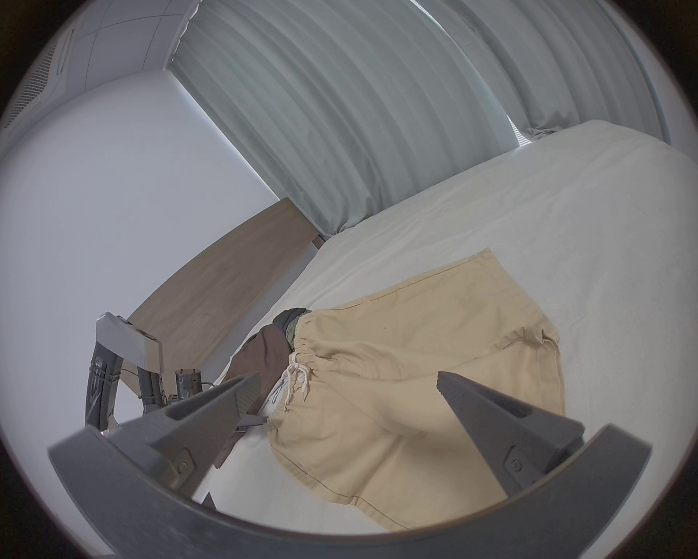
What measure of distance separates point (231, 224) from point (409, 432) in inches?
52.69

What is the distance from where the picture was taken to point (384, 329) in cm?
35.2

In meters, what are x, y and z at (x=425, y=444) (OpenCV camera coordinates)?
(0.082, 0.177, 0.155)

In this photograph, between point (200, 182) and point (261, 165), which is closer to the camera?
point (200, 182)

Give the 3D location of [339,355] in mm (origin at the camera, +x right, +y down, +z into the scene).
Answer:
(-17, 130, 314)

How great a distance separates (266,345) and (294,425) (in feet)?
0.961

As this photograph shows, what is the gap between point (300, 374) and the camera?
1.198 feet

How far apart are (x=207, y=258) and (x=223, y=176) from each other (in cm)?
68.5

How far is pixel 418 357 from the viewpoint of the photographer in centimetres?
22.2

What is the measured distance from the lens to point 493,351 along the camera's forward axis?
0.608 feet

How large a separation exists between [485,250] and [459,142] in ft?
2.790

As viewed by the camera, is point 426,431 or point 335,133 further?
point 335,133

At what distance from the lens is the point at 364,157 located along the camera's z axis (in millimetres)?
1035

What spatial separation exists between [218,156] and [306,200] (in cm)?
77.6

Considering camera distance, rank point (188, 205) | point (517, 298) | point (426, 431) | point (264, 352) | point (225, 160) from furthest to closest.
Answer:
point (225, 160) > point (188, 205) > point (264, 352) > point (517, 298) > point (426, 431)

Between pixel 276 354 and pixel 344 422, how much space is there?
0.996ft

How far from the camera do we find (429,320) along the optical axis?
11.67 inches

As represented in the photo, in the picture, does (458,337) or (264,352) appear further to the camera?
(264,352)

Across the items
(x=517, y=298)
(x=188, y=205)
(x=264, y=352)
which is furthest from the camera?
(x=188, y=205)

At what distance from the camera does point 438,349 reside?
24.6 cm

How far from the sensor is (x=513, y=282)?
0.763 feet

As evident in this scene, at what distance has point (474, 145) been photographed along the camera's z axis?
2.409 ft

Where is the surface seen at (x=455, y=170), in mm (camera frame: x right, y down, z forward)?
(587, -605, 869)
